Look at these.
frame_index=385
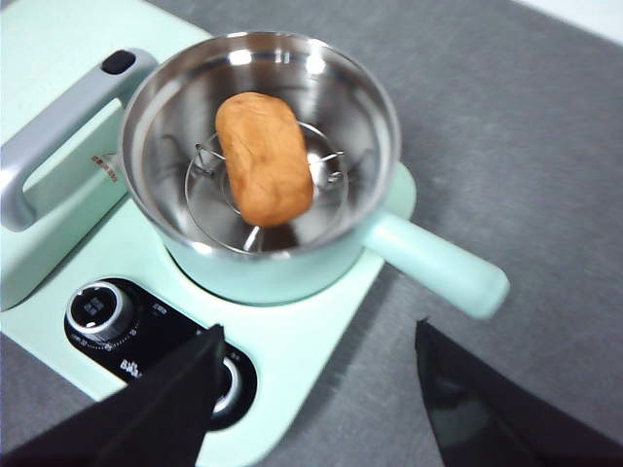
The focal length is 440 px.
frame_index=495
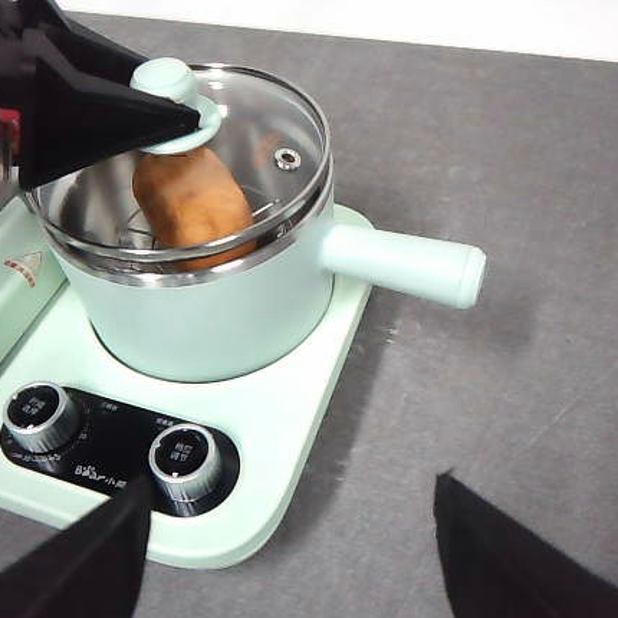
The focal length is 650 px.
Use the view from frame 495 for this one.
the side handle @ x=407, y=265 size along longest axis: 3 inches.
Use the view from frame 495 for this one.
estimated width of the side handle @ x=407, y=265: 1 inch.
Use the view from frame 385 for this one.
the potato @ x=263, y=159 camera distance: 10 inches.
